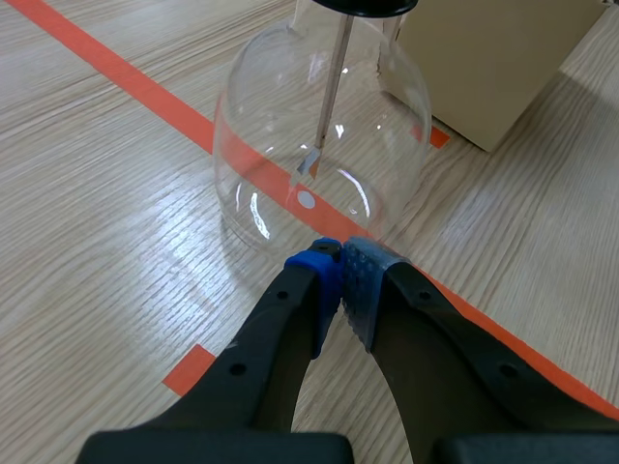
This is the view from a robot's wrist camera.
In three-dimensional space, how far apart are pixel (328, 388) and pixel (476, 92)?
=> Roughly 20.8 cm
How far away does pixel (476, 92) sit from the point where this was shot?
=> Roughly 24.7 cm
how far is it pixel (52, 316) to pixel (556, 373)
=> Roughly 23.1 cm
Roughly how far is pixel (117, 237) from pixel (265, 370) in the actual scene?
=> Roughly 14.6 cm
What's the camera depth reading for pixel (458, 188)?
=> Roughly 24.3 cm
